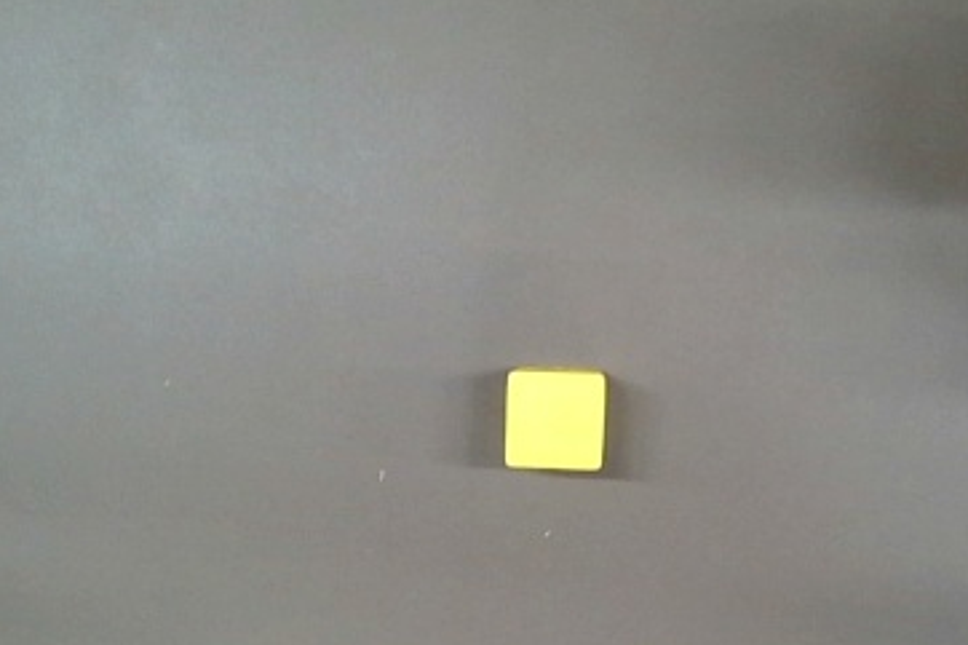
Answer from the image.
Compared to 1 inch, is the yellow block wider?

yes

